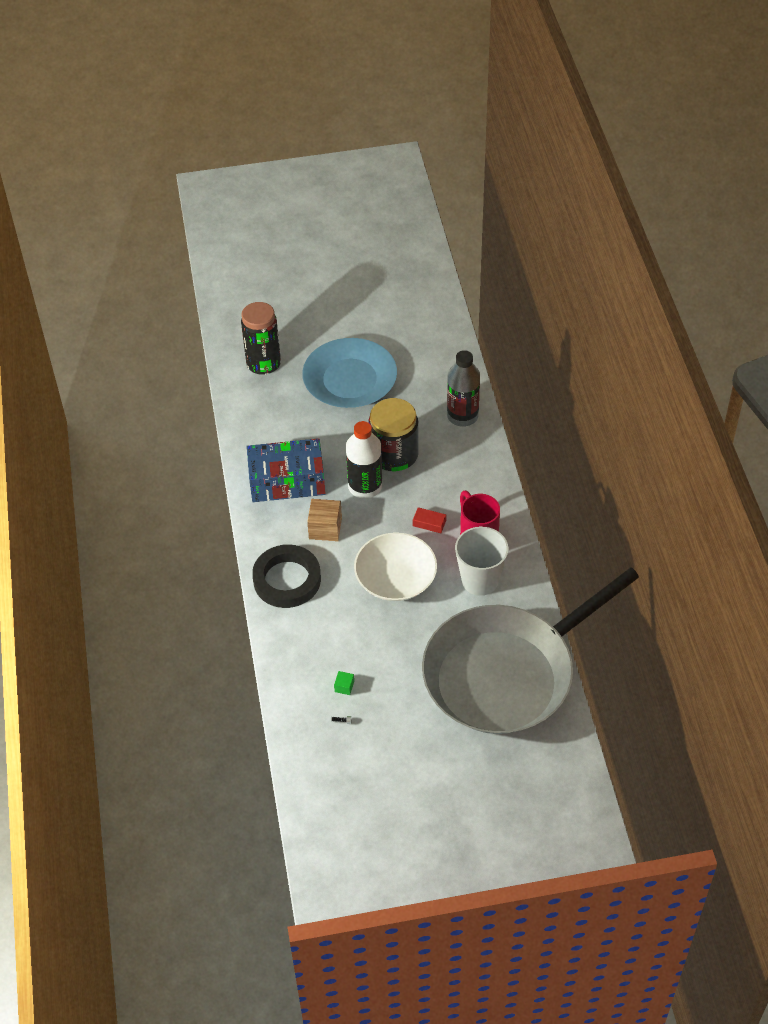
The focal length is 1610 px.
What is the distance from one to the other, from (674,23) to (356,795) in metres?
3.17

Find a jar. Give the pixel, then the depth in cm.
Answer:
[395, 433], 278.8 cm

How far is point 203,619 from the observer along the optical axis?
3.56 m

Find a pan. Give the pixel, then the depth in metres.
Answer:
[505,663], 2.616 metres

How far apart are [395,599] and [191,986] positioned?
93.0 centimetres

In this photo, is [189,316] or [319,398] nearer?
[319,398]

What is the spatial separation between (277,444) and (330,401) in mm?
173

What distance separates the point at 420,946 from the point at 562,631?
71.8 centimetres

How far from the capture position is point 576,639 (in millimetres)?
3344

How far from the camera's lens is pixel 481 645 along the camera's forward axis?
2.64 metres

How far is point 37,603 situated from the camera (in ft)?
9.21

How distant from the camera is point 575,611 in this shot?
2618 millimetres

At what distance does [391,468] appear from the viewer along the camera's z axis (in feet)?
9.38

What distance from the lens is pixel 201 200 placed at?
3321mm

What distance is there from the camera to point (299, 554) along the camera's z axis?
273.4cm

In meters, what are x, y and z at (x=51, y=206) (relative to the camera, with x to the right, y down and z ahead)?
(-0.906, -0.833, 4.395)

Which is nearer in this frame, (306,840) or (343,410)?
(306,840)

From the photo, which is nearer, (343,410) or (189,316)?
(343,410)

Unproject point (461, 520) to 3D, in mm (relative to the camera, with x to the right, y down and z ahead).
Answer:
(130, 14, 2705)
